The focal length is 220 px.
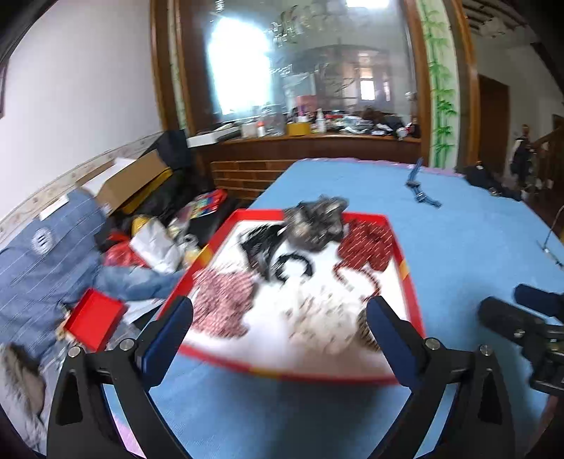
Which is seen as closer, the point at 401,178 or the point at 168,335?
the point at 168,335

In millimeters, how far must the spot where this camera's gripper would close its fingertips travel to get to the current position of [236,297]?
97

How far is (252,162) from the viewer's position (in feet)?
3.38

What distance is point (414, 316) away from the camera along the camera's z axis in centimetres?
17.8

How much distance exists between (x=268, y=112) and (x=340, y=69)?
1.408ft

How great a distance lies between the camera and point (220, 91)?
1102 millimetres

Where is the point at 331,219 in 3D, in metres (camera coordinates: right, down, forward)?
(0.071, -0.023, 0.296)

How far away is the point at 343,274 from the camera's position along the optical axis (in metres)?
0.26

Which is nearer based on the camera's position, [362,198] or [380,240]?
[380,240]

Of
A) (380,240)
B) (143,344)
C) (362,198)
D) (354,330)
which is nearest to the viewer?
(143,344)

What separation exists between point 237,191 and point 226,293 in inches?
40.94

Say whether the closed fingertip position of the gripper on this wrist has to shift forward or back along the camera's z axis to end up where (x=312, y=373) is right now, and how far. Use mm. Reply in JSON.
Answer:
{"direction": "forward", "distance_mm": 33}

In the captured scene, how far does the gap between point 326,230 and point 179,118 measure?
1.40 m

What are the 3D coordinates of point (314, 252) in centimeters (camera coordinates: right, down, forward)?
(4.9, 2.2, 30.1)

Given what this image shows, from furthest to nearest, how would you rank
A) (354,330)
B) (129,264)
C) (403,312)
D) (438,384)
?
1. (129,264)
2. (403,312)
3. (354,330)
4. (438,384)

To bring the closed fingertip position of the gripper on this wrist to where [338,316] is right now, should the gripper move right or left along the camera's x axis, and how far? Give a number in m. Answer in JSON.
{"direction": "right", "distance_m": 0.052}

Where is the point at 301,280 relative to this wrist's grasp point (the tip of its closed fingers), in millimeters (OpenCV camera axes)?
(21, 9, 82)

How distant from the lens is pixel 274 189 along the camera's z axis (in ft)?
1.84

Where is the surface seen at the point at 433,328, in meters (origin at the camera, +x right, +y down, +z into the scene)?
(0.168, 0.101, 0.178)

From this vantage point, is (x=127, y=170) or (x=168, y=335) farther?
(x=127, y=170)

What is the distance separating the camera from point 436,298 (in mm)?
209

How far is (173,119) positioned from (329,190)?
1251mm

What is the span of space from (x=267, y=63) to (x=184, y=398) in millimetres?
1353

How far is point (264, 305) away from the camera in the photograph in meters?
0.23

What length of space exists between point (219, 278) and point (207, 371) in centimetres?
10.2

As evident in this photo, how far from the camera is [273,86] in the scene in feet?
3.21

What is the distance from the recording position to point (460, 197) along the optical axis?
429 millimetres
